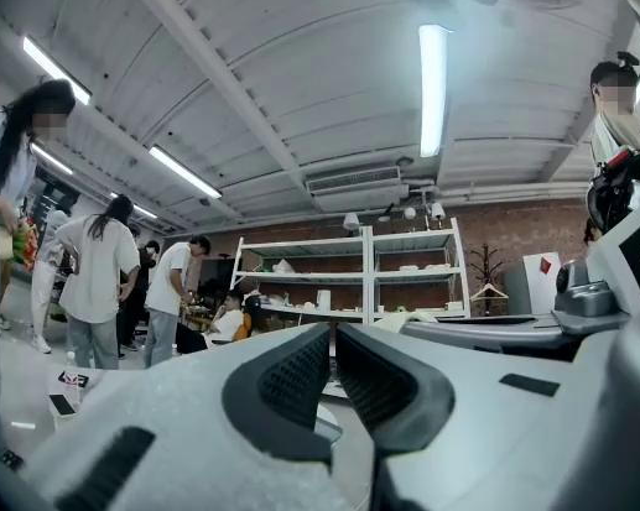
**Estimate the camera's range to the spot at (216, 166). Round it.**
106 in

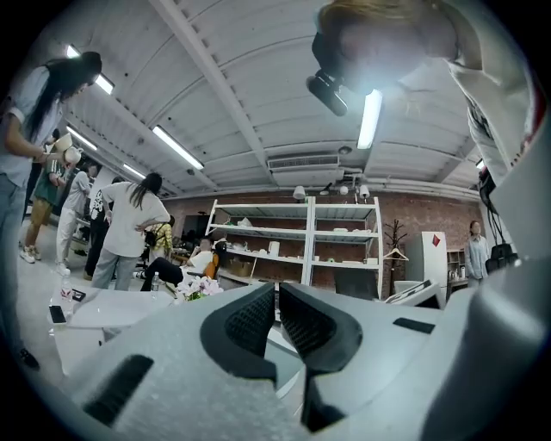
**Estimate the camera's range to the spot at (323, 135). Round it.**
76 in

